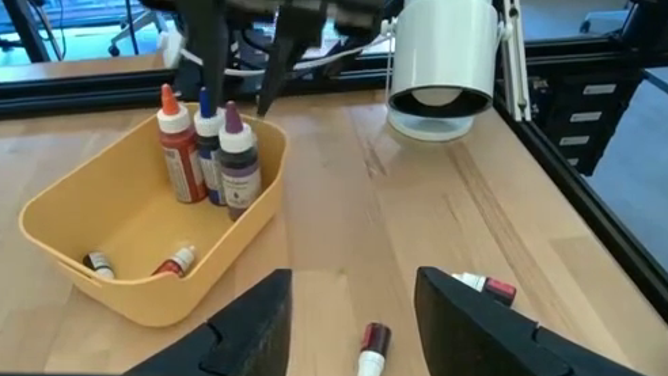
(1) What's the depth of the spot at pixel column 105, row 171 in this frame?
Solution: 37.9 centimetres
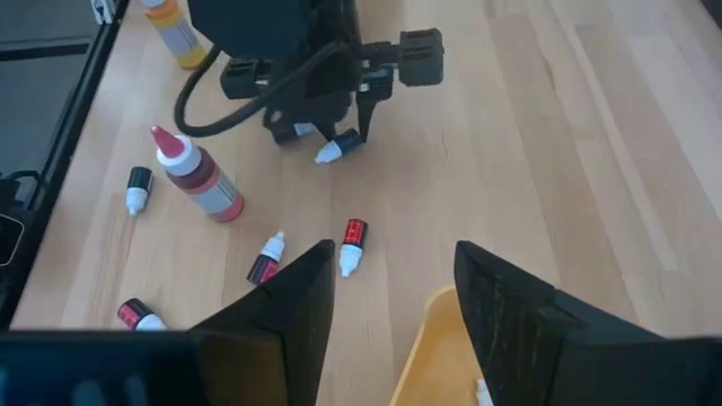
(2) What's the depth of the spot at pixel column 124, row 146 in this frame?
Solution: 39.2 centimetres
